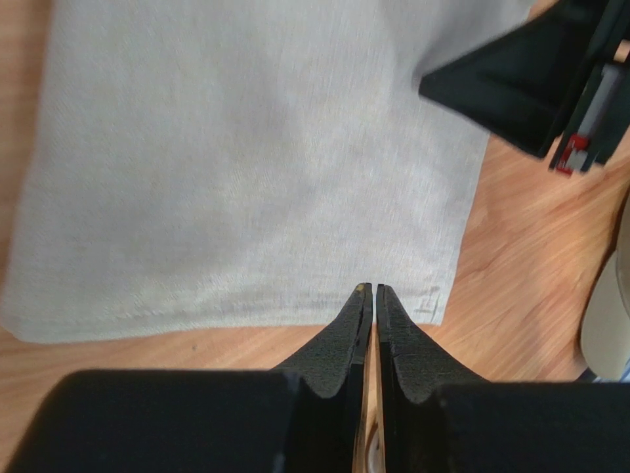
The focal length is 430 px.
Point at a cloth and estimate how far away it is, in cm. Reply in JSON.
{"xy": [252, 179], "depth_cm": 20.3}
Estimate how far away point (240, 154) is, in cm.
19.6
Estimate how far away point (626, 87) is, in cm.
16.4
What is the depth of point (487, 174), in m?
0.32
